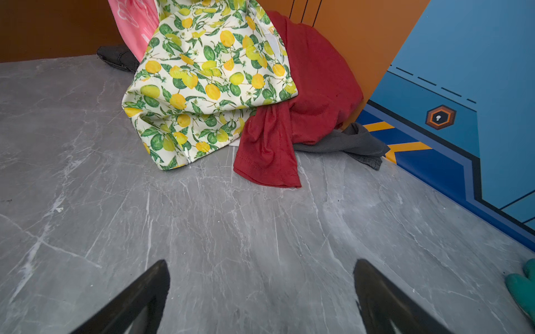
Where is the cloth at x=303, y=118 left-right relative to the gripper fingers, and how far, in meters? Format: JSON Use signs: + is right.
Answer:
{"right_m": 0.083}
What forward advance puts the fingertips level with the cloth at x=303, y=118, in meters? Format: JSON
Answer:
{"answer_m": 0.284}
